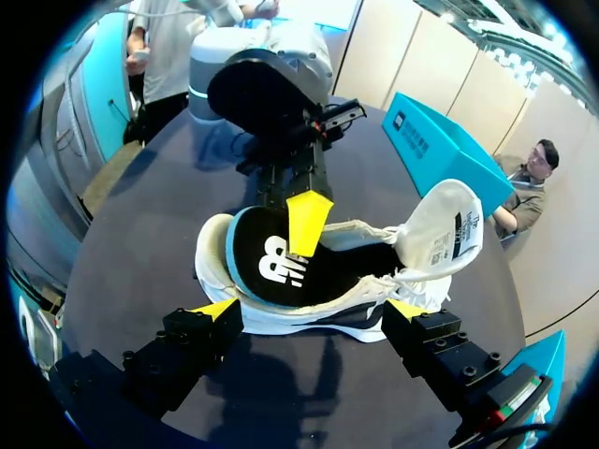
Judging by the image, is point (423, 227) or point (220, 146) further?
point (220, 146)

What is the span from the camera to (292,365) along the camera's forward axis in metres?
0.168

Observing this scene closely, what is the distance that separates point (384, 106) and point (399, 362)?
2.227 metres

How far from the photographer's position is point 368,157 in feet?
1.379

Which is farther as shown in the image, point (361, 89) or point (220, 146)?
point (361, 89)

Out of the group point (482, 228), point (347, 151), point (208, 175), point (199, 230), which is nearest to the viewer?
point (482, 228)

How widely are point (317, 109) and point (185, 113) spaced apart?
0.525 meters

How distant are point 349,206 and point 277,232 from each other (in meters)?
0.211

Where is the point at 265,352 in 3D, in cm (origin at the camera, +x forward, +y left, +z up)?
(17.0, 4.9, -12.5)

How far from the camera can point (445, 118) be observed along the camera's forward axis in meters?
0.517

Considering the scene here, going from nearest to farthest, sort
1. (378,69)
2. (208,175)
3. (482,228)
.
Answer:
(482,228) → (208,175) → (378,69)

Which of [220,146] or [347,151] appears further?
[347,151]

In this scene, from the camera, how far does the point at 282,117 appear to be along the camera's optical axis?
13.9cm

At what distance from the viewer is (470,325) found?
0.742 feet

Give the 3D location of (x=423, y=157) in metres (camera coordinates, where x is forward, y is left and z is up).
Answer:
(0.372, -0.249, 0.163)

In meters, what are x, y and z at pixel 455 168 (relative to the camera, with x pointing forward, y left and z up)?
(0.300, -0.280, 0.120)

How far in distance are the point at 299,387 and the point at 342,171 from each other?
1.152ft

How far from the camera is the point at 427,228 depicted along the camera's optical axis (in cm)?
13.7

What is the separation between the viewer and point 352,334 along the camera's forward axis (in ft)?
0.617

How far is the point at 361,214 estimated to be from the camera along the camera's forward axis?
1.008ft

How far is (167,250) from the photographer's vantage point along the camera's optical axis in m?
0.203

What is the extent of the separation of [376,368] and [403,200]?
0.301 m

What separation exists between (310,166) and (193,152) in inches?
12.67
